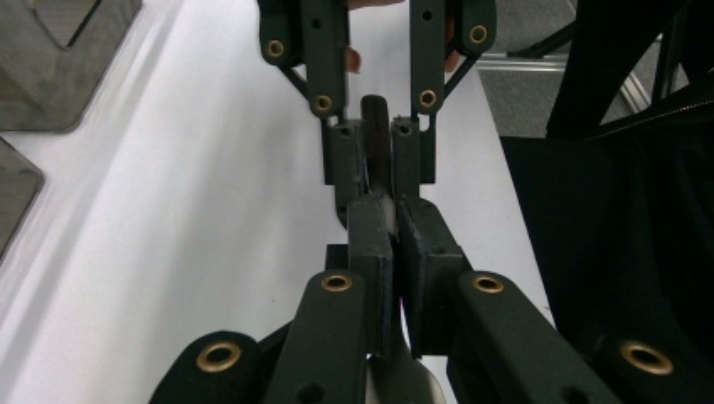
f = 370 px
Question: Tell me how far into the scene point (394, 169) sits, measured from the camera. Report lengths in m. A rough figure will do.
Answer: In camera coordinates, point (394, 169) has a depth of 0.11m.

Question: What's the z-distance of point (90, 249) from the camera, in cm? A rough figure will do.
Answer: Point (90, 249) lies at roughly 18cm from the camera.

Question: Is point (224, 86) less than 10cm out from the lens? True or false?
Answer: false

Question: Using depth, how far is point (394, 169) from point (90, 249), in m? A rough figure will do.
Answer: Going straight from point (394, 169) to point (90, 249) covers 0.17m.

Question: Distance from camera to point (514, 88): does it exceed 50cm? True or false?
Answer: true

